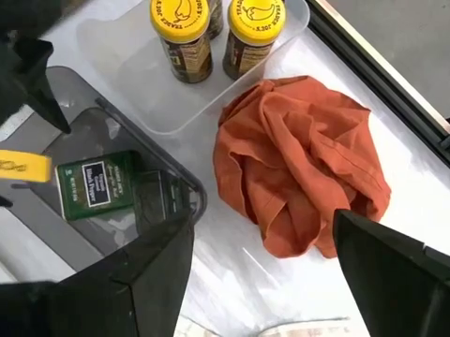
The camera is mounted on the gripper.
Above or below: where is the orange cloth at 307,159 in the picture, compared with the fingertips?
above
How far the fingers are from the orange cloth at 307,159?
approximately 21 cm
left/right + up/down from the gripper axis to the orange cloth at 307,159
right by 6 cm / down by 4 cm
